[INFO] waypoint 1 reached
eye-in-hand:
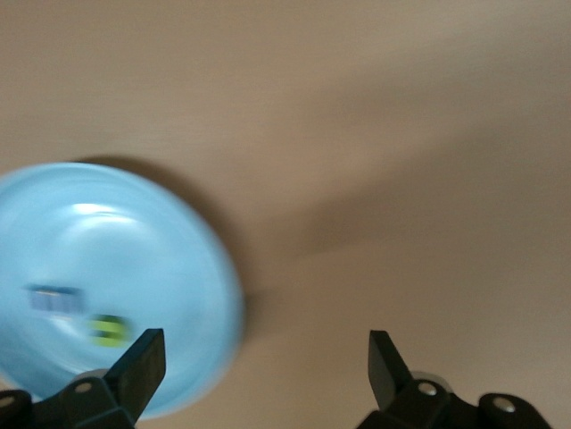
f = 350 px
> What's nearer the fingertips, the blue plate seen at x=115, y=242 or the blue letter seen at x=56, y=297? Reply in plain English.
It's the blue plate.
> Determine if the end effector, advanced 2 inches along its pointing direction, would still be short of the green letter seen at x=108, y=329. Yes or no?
yes
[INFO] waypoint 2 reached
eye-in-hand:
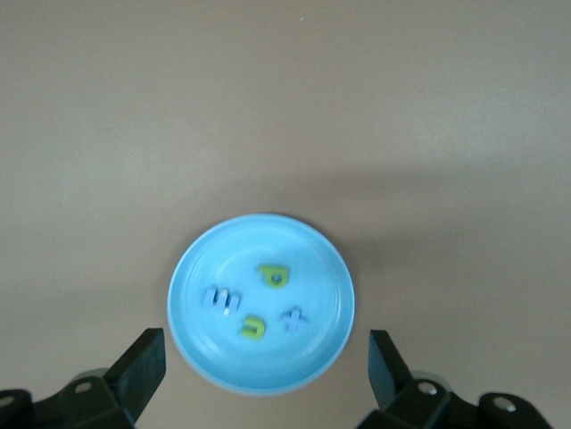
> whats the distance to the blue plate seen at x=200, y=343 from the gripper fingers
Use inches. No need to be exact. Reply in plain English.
Roughly 10 inches.
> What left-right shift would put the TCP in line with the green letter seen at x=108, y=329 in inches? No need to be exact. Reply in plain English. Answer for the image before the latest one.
It comes to 5 inches left.
